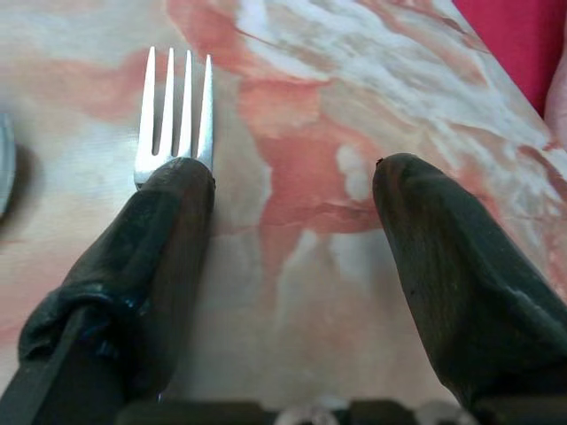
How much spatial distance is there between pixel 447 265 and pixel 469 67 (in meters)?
0.181

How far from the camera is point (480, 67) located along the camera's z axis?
0.203m

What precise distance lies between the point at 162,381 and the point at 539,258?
0.503 ft

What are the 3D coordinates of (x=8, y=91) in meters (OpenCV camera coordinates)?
(-0.090, -0.038, 0.116)

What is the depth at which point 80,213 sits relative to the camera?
10.1 cm

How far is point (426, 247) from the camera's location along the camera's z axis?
7.0 cm

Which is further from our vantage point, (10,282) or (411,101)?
(411,101)

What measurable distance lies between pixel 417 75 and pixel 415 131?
41mm

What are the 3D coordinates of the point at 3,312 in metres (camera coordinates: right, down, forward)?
(-0.066, 0.025, 0.084)

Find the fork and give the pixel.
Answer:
(169, 110)

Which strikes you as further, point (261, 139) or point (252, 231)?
point (261, 139)

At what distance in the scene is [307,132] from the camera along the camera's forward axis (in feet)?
0.474

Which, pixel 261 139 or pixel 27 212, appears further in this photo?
pixel 261 139

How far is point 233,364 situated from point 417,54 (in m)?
0.181

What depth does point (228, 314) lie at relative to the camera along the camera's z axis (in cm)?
9.9

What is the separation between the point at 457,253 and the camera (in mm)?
61

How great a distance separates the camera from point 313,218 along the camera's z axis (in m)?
0.124

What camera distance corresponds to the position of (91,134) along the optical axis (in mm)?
115
